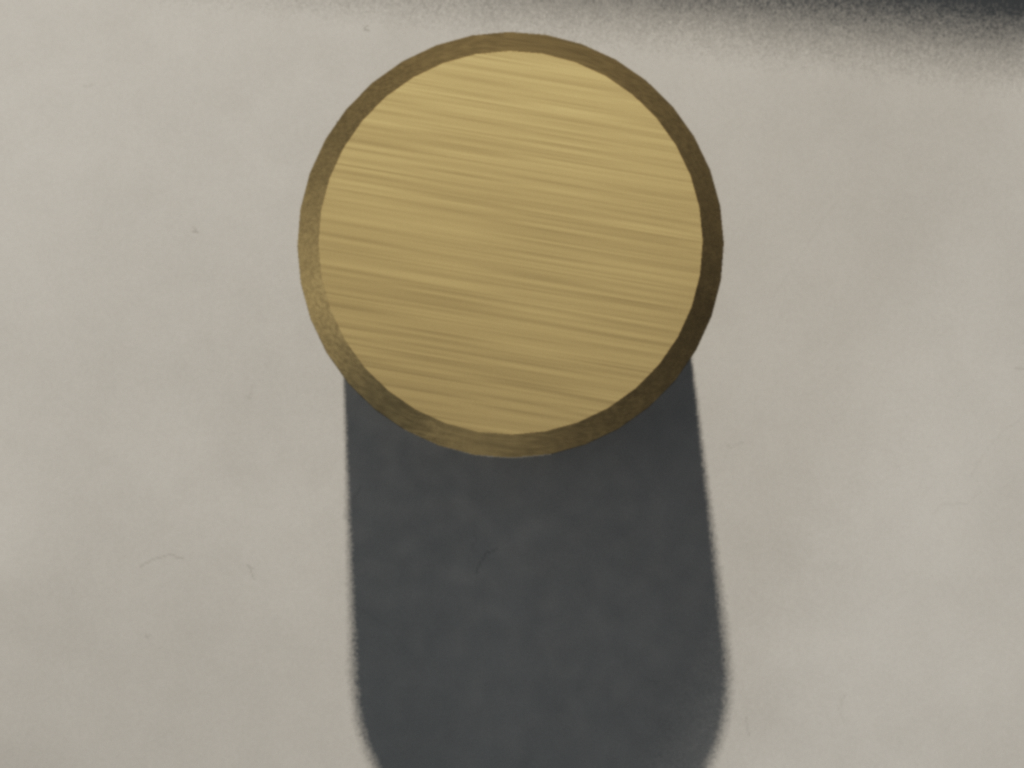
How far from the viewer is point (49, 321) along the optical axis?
524 millimetres

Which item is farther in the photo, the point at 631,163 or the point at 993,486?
the point at 993,486

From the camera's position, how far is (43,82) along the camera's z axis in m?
0.53

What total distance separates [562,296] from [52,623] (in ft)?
0.55

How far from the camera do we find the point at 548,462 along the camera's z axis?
1.715ft

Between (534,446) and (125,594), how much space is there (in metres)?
0.14

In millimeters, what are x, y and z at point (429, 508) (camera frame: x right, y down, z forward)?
(-18, 27, 522)

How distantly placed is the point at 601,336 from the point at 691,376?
113 mm

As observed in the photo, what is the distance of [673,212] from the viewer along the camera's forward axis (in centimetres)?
41.4

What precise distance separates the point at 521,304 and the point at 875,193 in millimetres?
138

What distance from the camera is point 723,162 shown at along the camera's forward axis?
524 millimetres

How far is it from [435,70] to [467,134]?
0.49 inches

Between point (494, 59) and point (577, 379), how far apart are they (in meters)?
0.06

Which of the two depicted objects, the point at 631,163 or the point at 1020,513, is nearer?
the point at 631,163

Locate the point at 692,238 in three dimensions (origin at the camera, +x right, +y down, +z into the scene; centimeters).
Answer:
(3.1, -2.5, 41.4)

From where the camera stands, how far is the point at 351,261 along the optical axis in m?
0.41

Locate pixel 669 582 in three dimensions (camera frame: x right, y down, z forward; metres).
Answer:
(0.034, 0.043, 0.522)

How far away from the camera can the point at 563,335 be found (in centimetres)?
41.3

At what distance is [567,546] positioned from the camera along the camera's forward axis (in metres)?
0.52

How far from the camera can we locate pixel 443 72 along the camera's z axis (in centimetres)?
41.4
